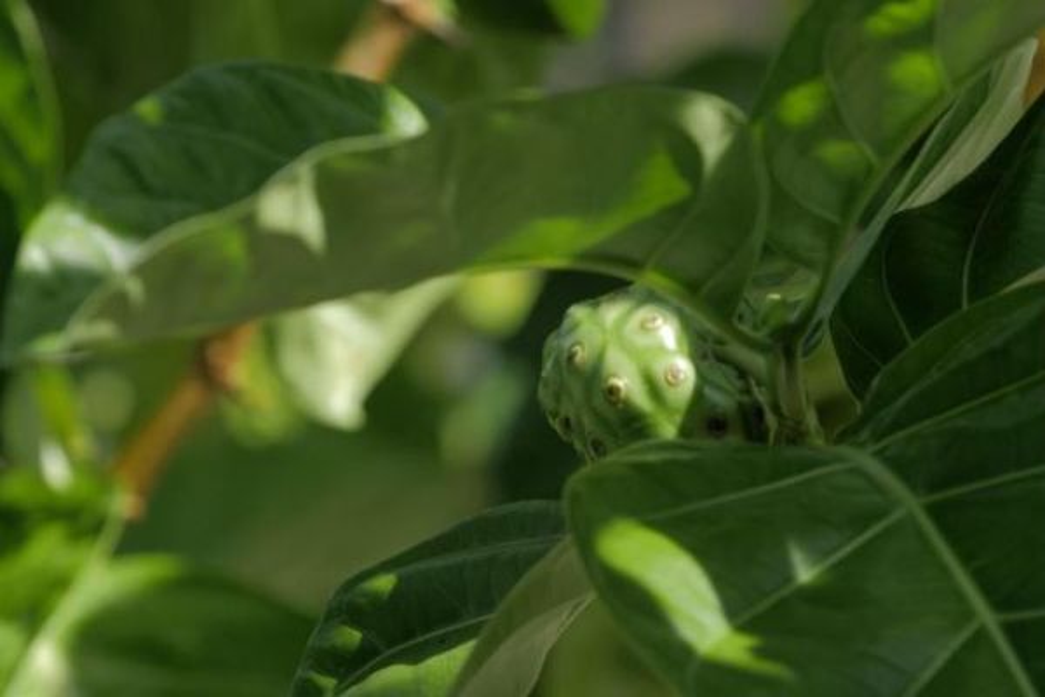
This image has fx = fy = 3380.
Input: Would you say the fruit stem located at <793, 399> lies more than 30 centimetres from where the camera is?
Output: yes
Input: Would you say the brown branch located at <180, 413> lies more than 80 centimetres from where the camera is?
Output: yes
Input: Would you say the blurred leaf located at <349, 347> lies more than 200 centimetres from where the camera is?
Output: no
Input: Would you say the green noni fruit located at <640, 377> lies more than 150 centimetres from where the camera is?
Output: no
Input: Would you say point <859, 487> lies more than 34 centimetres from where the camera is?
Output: yes
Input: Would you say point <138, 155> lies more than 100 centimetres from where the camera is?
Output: no
